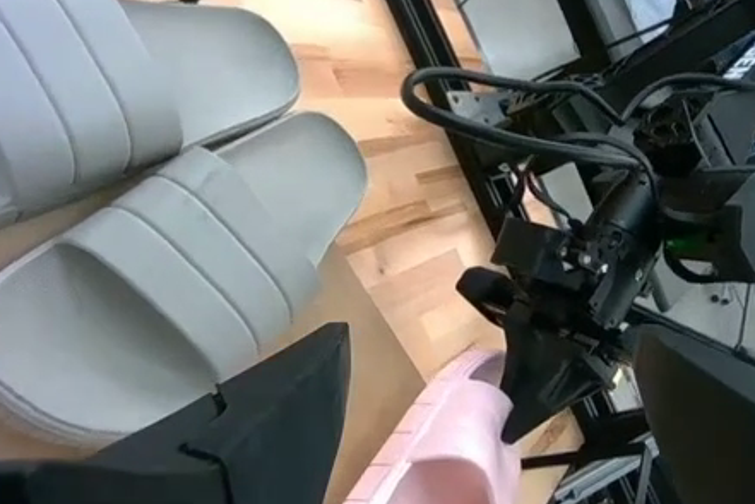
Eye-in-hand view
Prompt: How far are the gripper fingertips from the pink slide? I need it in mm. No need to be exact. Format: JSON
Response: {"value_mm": 271}

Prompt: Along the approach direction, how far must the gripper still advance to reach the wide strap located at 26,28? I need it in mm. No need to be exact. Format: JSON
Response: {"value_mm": 143}

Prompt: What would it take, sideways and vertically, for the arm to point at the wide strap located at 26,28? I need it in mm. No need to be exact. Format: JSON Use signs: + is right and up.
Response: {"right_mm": -181, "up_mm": 64}

